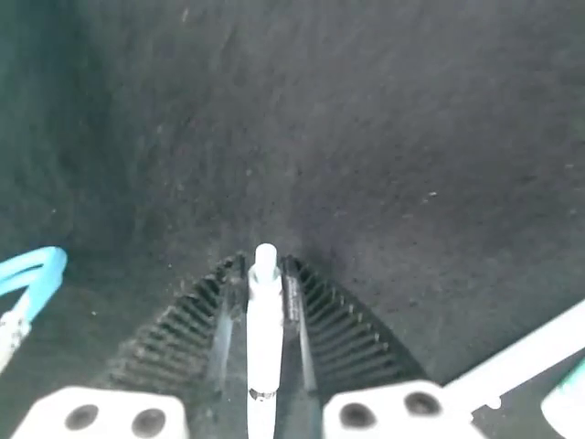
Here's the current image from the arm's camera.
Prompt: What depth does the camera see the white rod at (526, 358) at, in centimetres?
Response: 16.4

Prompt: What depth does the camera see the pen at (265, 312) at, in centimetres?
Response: 12.5

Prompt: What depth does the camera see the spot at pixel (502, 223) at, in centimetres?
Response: 14.3

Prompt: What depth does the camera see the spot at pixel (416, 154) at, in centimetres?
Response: 13.4

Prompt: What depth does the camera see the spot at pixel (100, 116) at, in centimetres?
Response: 13.3

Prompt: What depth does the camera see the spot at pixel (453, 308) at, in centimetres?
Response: 15.8

